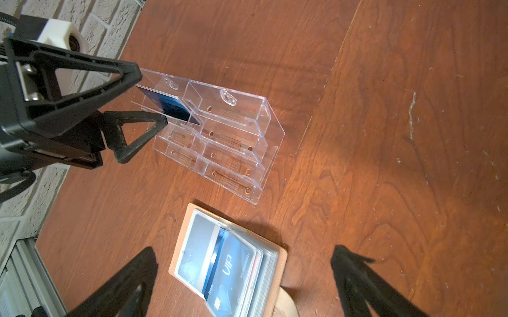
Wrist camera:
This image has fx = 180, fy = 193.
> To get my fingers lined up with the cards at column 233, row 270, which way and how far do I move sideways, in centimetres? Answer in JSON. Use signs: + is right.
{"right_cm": -1.5}
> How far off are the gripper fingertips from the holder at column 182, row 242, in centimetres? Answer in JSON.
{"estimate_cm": 21.8}
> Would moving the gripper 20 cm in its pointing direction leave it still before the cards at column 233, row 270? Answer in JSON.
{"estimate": false}
